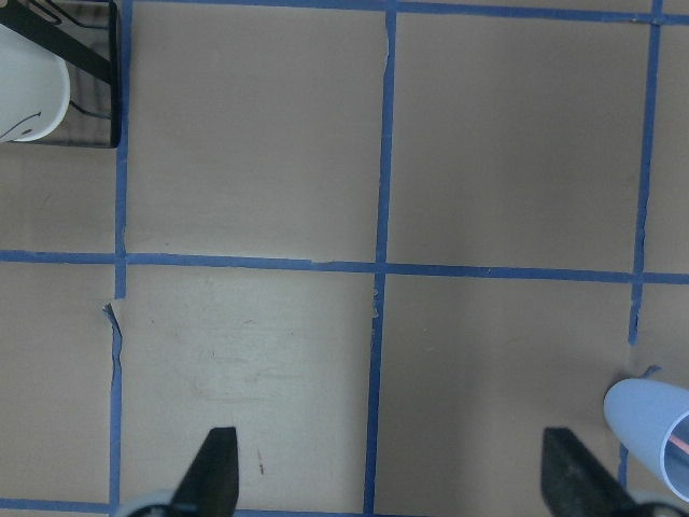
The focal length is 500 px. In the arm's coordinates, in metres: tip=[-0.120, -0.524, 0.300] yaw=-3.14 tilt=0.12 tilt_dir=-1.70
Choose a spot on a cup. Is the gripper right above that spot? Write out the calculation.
Cup: at (34, 85)
Spot straight below the gripper: (358, 323)
Gap right in the picture ≈ -0.226 m
Gap up in the picture ≈ 0.184 m
Picture right, in the arm's axes = (cos(yaw), sin(yaw)) = (cos(-3.14), sin(-3.14)) = (-1.000, -0.002)
Picture up, in the arm's axes = (-sin(yaw), cos(yaw)) = (0.002, -1.000)
Move = gap right · picture right + gap up · picture up = -0.226 · (-1.000, -0.002) + 0.184 · (0.002, -1.000) = (0.226, -0.184) m
New position = tip + move = (-0.120, -0.524) + (0.226, -0.184) = (0.106, -0.708) m
Distance to move = √(0.226² + (-0.184)²) = 0.291 m
Lined up (within 0.02 m)? 0.291 ≥ 0.02, so no
